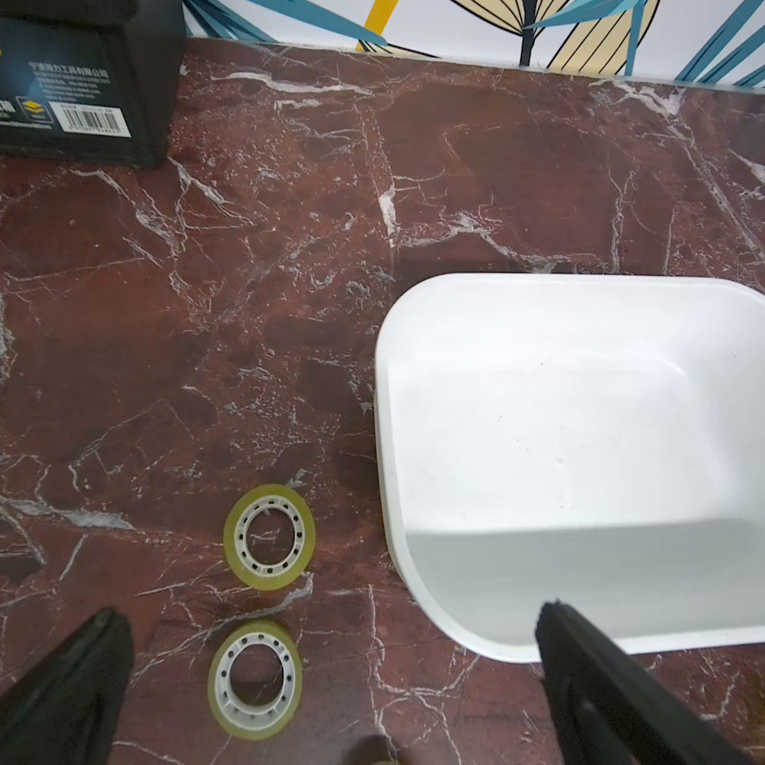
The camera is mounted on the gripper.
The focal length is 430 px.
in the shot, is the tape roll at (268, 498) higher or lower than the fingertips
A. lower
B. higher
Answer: B. higher
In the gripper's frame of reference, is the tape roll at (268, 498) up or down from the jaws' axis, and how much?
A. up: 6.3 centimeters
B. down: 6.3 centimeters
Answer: B. down: 6.3 centimeters
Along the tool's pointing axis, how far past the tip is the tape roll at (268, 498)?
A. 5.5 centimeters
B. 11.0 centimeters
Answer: B. 11.0 centimeters
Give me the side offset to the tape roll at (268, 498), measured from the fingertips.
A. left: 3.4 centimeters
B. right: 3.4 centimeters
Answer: A. left: 3.4 centimeters
